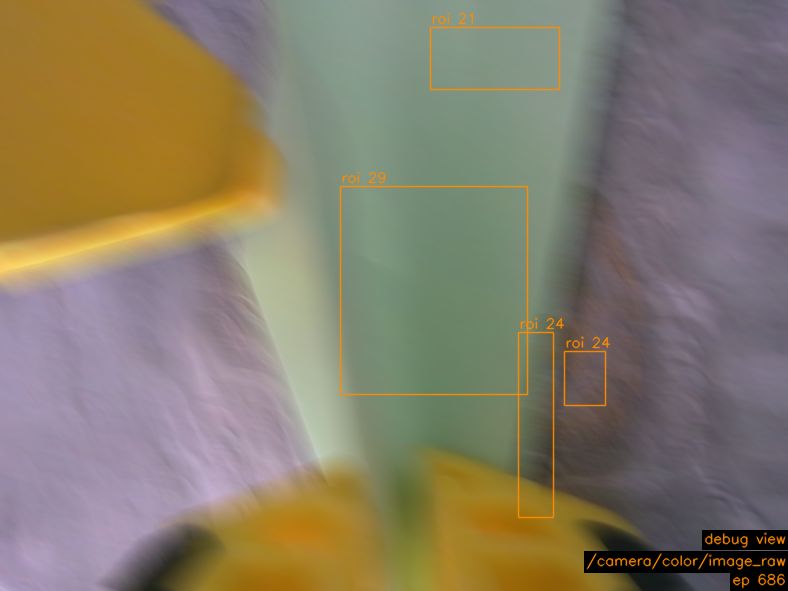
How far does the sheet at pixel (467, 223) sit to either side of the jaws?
0.5 inches right
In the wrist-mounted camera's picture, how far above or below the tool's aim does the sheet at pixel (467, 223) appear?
1.8 inches up
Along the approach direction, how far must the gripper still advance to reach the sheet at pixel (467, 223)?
about 0.7 inches
